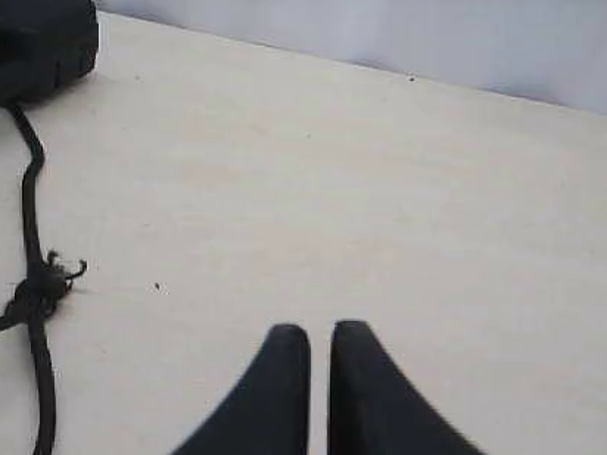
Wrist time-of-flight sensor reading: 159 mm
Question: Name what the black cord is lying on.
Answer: a pale, light-coloured surface

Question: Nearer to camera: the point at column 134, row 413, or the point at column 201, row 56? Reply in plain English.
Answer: Comparing the point at column 134, row 413 with the point at column 201, row 56, the nearer to the camera is the point at column 134, row 413.

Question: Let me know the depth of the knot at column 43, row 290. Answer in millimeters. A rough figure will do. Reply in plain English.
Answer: The knot at column 43, row 290 lies at roughly 375 mm from the camera.

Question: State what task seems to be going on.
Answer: The gripper seems to be working with a knotted black cord, perhaps to grasp or untie it.

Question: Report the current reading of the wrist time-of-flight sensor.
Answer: 159 mm

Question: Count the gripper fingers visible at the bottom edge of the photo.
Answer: two

